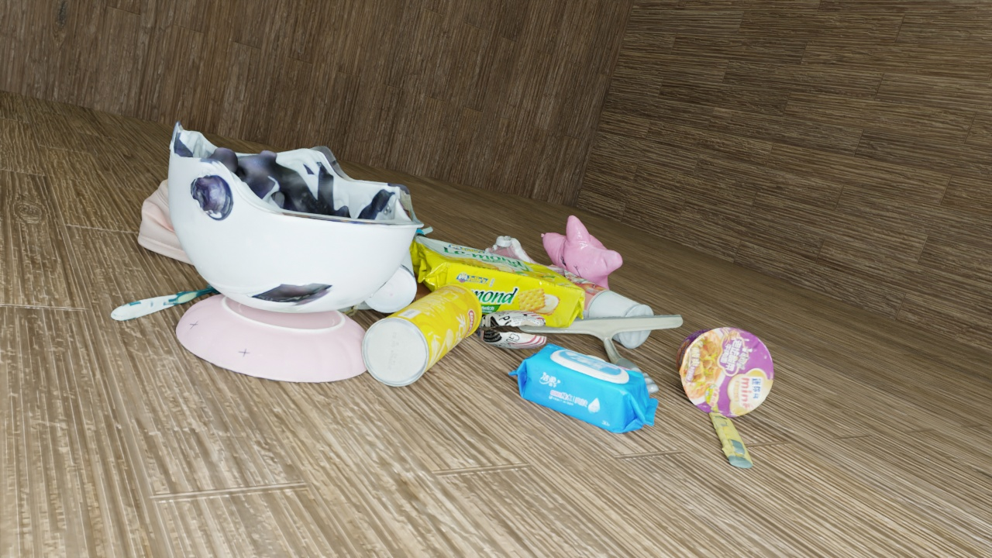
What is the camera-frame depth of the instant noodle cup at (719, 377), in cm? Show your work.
Edges: (678, 370), (773, 370)
Actual size across the view ~ 12.1 cm
Size in the image = 773 - 678 = 95 px
Focal length ~ 710 px
Distance from the camera = focal length * actual size / size in the image = 710 * 12.1 / 95 = 90.4 cm
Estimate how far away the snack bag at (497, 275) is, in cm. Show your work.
Edges: (412, 263), (583, 307)
Actual size across the view ~ 24.6 cm
Size in the image = sqrt((583 - 412)**2 + (307 - 263)**2) = 177 px
Distance from the camera = focal length * actual size / size in the image = 710 * 24.6 / 177 = 98.7 cm
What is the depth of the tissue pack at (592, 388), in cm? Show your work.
Edges: (510, 371), (654, 422)
Actual size across the view ~ 16.4 cm
Size in the image = sqrt((654 - 510)**2 + (422 - 371)**2) = 153 px
Distance from the camera = focal length * actual size / size in the image = 710 * 16.4 / 153 = 76.1 cm
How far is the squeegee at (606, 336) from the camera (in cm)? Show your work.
Edges: (520, 326), (656, 391)
Actual size across the view ~ 19.7 cm
Size in the image = sqrt((656 - 520)**2 + (391 - 326)**2) = 151 px
Distance from the camera = focal length * actual size / size in the image = 710 * 19.7 / 151 = 92.6 cm
